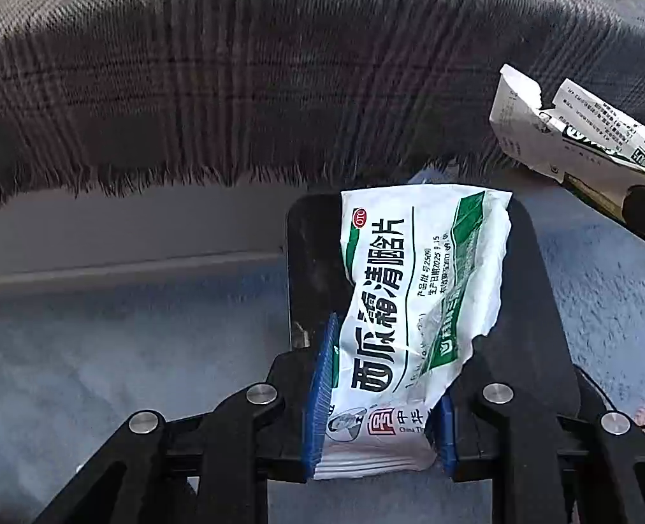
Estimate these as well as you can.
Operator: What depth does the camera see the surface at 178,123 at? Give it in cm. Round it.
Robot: Its depth is about 23 cm.
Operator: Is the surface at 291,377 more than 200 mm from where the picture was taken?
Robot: nope
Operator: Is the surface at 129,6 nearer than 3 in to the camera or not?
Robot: nope
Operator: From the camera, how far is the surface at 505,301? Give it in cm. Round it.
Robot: 25 cm or so.
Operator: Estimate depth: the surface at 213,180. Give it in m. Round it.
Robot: The depth is 0.28 m.
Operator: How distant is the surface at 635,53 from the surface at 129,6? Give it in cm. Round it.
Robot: About 34 cm apart.
